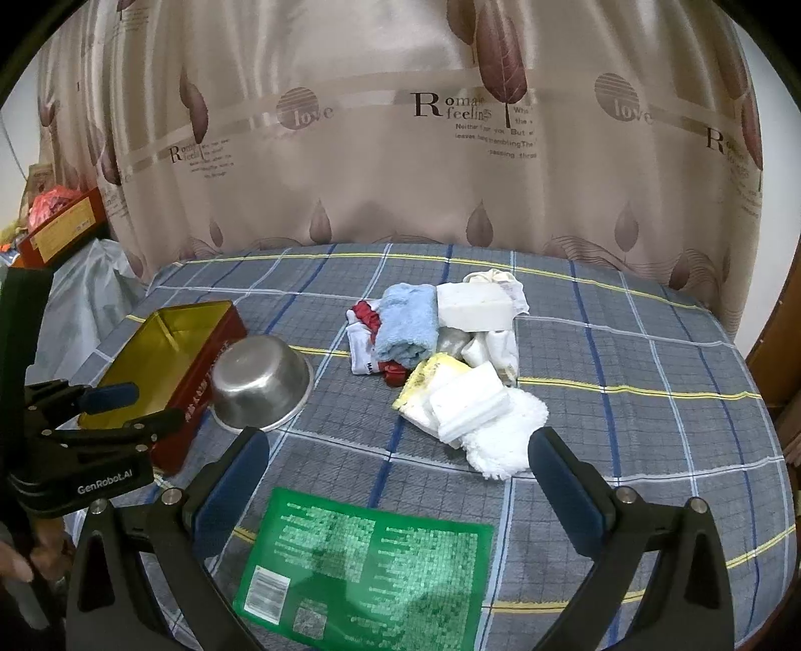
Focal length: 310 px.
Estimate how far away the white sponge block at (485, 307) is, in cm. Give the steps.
True size ≈ 7.0 cm
Opposite edges: (437, 307), (513, 307)
Size in the image = 513 - 437 = 76 px
Depth = focal length * true size / size in the image = 310 * 7.0 / 76 = 28.6 cm
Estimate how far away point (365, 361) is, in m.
0.314
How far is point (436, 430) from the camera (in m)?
0.244
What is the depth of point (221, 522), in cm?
6.8
